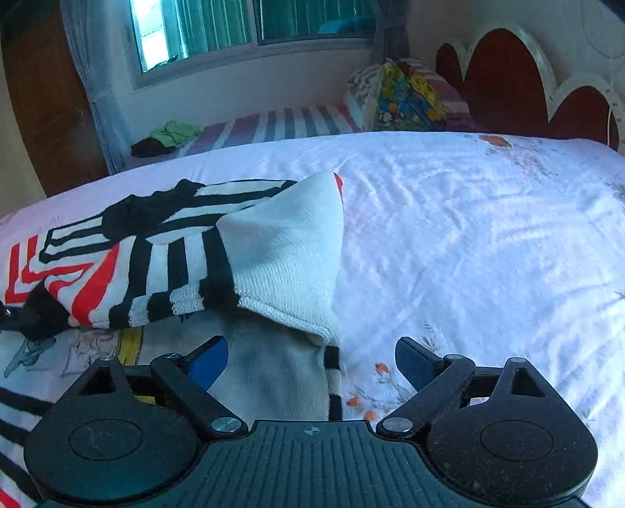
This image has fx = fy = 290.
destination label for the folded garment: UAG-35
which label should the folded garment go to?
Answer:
it should go to UAG-35.
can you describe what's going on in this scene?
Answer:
a bedroom is seen from just behind a black gripper, with a partly folded striped knit garment lying on a pale floral bed. behind it there's another striped bed or bench under a window, with a bright patterned cushion near a scalloped headboard.
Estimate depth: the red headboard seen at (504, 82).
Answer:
0.895 meters.
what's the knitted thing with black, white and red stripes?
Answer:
it looks like a sweater.
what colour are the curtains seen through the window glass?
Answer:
green
